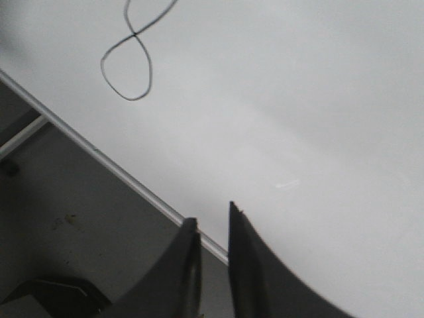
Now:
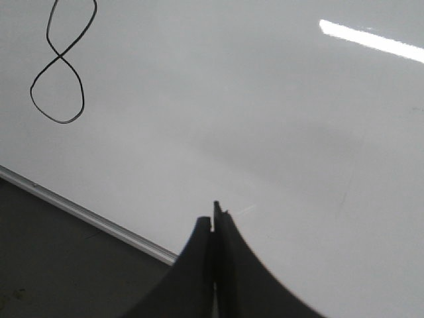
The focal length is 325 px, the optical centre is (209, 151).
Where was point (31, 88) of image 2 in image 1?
[102, 59]
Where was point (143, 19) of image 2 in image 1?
[226, 15]
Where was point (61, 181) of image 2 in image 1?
[121, 151]
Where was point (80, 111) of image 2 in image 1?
[146, 91]
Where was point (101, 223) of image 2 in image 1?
[151, 198]
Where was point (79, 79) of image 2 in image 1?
[150, 62]
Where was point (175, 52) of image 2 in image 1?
[254, 56]
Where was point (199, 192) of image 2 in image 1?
[249, 198]
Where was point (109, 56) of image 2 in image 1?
[184, 46]
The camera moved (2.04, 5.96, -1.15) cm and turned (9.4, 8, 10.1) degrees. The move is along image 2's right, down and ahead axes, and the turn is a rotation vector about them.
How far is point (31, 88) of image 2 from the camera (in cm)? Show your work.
Match in image 1: (102, 59)
Lens distortion: small
Corrected for the turn = (102, 59) rotated by (-9.4, -8, -10.1) degrees = (42, 135)
Disparity in y = 135 − 88 = 47 px
Pixels from centre = 135 − 151 = -16 px
Depth = (focal length × move down − pixels from centre × move ahead) / disparity = (325 × 5.96 − (-16) × (-1.15)) / 47 = (1937 − 18.4) / 47 = 1918.6 / 47 = 40.8 cm
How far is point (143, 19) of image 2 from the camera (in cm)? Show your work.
Match in image 1: (226, 15)
Lens distortion: small
Corrected for the turn = (226, 15) rotated by (-9.4, -8, -10.1) degrees = (162, 76)
Disparity in y = 76 − 19 = 57 px
Pixels from centre = 76 − 151 = -75 px
Depth = (focal length × move down − pixels from centre × move ahead) / disparity = (325 × 5.96 − (-75) × (-1.15)) / 57 = (1937 − 86.25) / 57 = 1850.75 / 57 = 32.5 cm
